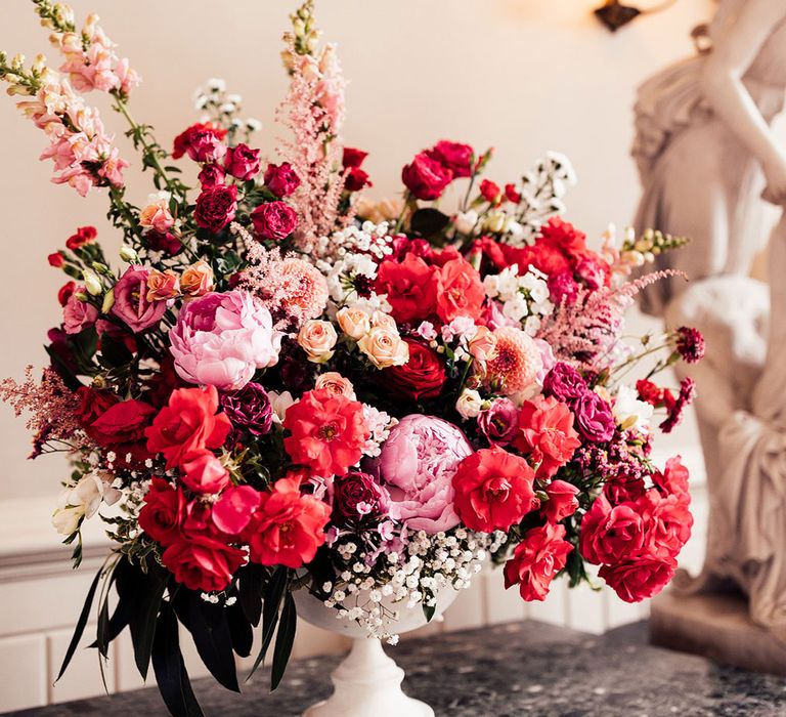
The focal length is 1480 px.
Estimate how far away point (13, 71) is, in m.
1.260
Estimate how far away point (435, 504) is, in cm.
125.2
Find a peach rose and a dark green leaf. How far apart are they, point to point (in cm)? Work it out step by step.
Peach rose: pixel (384, 347), depth ≈ 126.1 cm
Dark green leaf: pixel (80, 624), depth ≈ 130.8 cm
Offset across the image ≈ 36.2 cm
Depth offset = 130.8 - 126.1 = 4.7 cm
Total distance = sqrt(offset across the image^2 + depth offset^2) = sqrt(36.2^2 + 4.7^2) = 36.5 cm
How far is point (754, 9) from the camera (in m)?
1.727
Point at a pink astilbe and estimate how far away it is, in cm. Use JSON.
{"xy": [315, 142], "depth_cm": 135.1}
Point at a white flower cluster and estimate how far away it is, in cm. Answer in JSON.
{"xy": [406, 577], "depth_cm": 129.1}
